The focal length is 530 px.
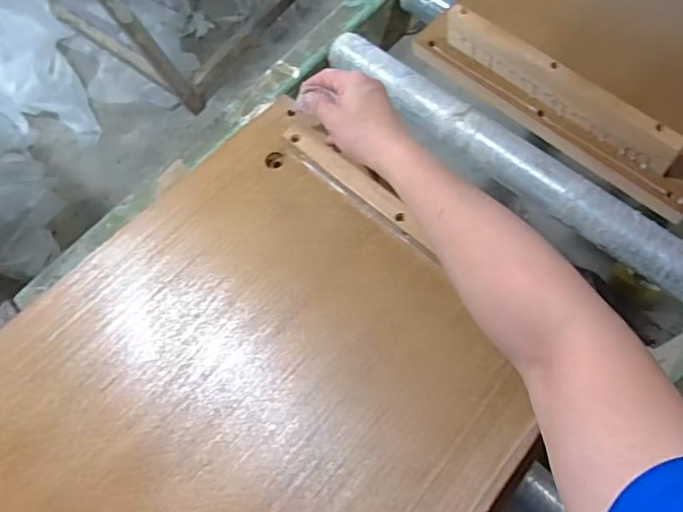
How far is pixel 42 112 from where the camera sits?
1736 millimetres

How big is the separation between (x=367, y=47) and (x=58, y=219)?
1210 millimetres

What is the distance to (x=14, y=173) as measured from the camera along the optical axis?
1.71 m

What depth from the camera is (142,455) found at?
453 millimetres

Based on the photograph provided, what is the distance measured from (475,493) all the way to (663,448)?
204 mm

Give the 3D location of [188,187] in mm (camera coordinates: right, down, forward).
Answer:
(-142, -69, 539)

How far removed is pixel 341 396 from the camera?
0.45 metres

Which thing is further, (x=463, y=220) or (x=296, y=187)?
(x=296, y=187)

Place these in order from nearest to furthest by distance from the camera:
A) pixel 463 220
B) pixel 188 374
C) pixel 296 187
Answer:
pixel 463 220, pixel 188 374, pixel 296 187

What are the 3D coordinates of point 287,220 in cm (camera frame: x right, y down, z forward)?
(-4.6, -3.6, 51.5)

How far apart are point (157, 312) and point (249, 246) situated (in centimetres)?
9.3

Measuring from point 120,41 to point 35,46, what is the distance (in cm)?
24.3

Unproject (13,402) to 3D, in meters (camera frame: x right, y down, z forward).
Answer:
(-0.254, 0.112, 0.486)

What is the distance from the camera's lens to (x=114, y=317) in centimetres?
50.2

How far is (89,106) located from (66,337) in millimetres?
1445

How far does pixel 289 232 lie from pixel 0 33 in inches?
71.81

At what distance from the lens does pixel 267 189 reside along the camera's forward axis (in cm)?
53.2

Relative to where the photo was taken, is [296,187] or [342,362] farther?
[296,187]

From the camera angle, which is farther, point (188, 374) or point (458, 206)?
point (188, 374)

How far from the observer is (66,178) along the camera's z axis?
5.502ft

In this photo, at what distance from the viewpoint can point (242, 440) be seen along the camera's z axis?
1.459 feet

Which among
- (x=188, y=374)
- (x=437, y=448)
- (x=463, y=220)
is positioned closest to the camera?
(x=463, y=220)

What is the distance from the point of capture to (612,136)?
1.814ft
